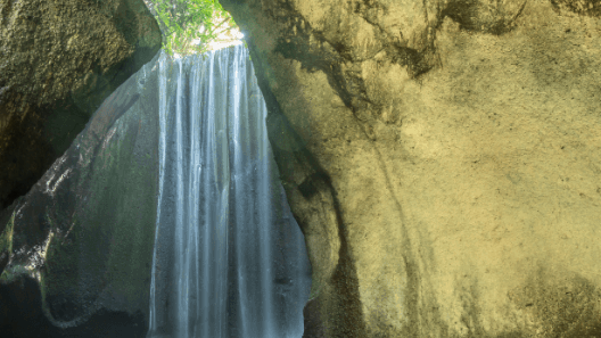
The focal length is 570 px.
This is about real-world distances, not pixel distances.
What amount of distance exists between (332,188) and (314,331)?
1348 millimetres

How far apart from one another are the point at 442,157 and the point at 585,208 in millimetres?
1061

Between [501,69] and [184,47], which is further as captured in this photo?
[184,47]

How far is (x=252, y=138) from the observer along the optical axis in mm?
14512

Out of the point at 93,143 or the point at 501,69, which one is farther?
the point at 93,143

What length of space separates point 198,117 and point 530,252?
11.4m

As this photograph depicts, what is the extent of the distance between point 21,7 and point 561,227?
12.9ft

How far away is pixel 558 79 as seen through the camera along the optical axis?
166 inches

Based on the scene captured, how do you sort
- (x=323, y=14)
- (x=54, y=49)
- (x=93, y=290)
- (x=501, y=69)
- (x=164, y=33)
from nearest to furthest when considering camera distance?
(x=54, y=49) < (x=501, y=69) < (x=323, y=14) < (x=93, y=290) < (x=164, y=33)

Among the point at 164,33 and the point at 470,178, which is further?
the point at 164,33

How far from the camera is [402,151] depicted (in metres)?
4.96

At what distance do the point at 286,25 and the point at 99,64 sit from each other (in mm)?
2082

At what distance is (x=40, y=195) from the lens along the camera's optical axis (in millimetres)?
11188

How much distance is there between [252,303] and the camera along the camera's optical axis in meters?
13.8

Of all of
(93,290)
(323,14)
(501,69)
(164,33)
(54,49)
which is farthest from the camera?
(164,33)

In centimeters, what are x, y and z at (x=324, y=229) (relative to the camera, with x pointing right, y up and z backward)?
(21, -58, -557)

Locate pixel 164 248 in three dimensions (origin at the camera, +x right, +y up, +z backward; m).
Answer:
(-3.48, -2.03, -14.10)

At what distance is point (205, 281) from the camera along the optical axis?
13950mm

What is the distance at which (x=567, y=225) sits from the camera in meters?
4.21

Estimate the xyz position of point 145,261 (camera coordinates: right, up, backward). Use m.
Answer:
(-3.87, -2.29, -13.68)

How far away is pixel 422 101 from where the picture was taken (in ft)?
15.8

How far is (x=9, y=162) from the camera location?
3598 mm

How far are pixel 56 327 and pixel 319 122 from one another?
8876mm
